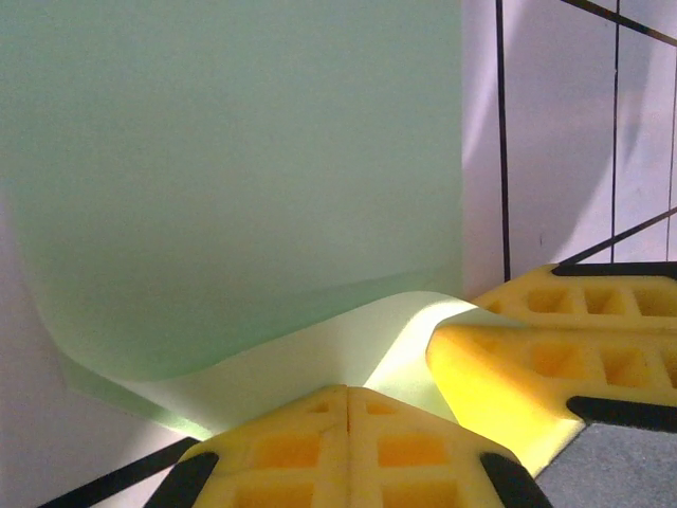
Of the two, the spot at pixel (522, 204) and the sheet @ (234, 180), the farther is the spot at pixel (522, 204).
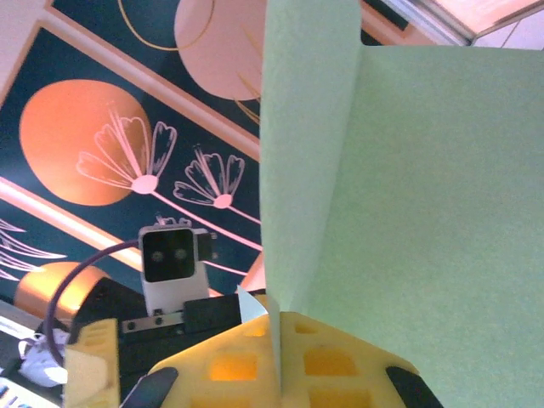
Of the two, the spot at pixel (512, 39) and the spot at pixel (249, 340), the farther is the spot at pixel (512, 39).
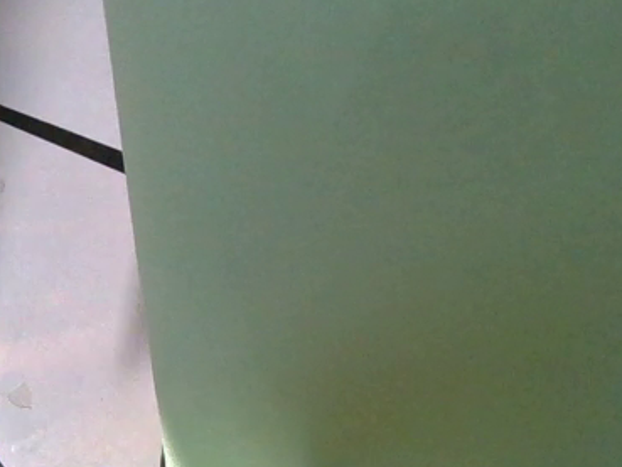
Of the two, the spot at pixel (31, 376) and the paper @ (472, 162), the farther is the spot at pixel (31, 376).
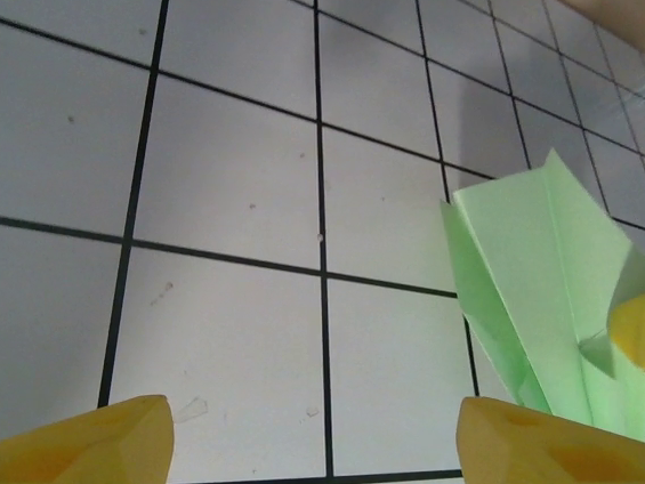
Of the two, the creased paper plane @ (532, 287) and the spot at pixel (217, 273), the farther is the creased paper plane @ (532, 287).
